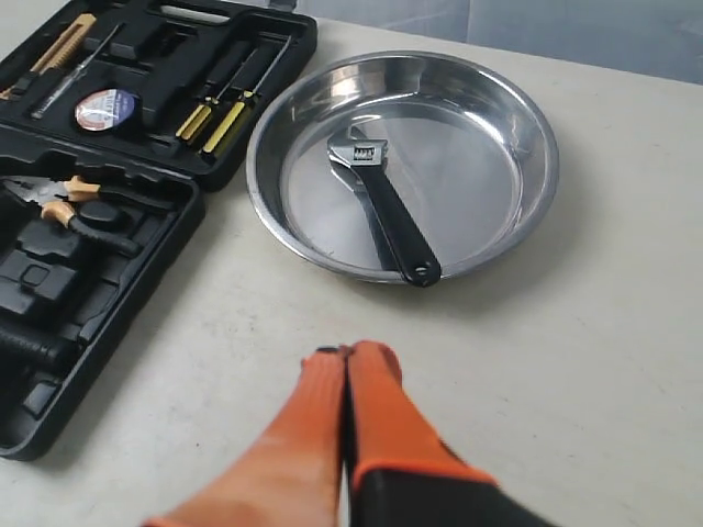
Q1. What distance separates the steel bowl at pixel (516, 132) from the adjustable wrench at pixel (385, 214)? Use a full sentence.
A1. The steel bowl at pixel (516, 132) and the adjustable wrench at pixel (385, 214) sit about 14.2cm from each other.

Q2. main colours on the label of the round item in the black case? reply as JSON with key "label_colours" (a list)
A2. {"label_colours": ["white", "blue", "red"]}

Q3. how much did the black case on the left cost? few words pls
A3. Can't tell price from photo.

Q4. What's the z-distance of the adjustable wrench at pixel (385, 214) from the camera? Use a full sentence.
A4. Relative to the camera, the adjustable wrench at pixel (385, 214) sits at a depth of 39.3cm.

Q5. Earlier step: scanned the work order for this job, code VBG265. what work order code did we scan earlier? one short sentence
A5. The scanned work order code was VBG265.

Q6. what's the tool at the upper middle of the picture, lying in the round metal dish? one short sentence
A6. It's an adjustable wrench with a black handle.

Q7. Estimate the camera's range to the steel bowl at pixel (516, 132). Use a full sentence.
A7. The z-distance from the camera to the steel bowl at pixel (516, 132) is 44.7cm.

